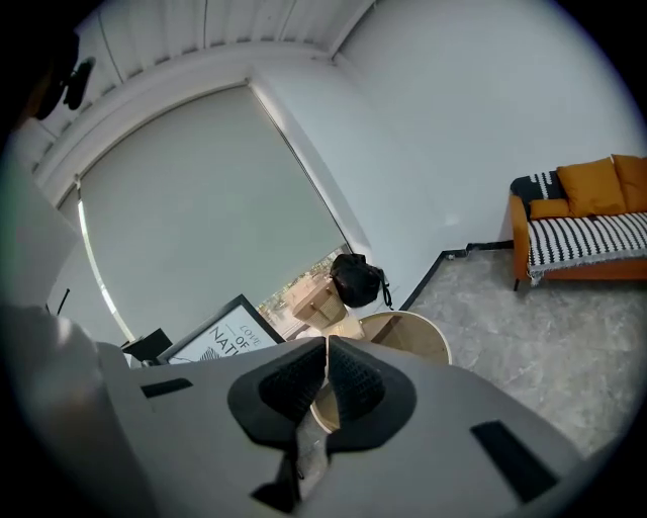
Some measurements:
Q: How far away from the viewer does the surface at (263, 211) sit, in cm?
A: Approx. 102.6cm
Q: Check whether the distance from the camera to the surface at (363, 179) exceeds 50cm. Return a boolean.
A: True
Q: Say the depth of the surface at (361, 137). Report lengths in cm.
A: Approx. 115.4cm
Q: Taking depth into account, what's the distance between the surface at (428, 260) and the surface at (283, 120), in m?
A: Approx. 1.932m
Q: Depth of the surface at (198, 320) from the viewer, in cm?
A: Approx. 80.5cm
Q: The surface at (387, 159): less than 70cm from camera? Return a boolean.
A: False
